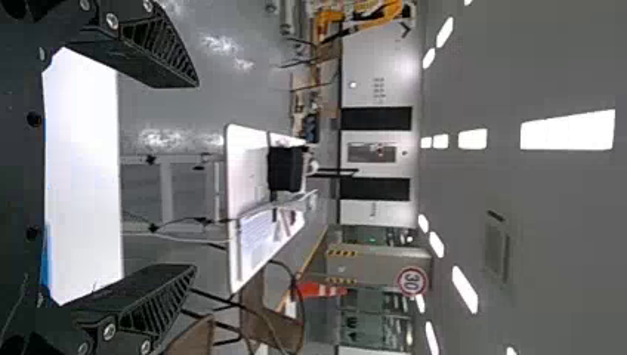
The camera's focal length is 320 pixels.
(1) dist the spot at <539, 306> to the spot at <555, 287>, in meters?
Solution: 0.38
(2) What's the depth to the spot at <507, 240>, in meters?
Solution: 3.61
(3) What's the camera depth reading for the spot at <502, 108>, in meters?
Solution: 3.89
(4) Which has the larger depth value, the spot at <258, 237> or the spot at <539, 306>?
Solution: spot at <539, 306>
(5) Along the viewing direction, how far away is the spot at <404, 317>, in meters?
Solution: 9.94
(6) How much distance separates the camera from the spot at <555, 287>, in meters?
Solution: 2.67
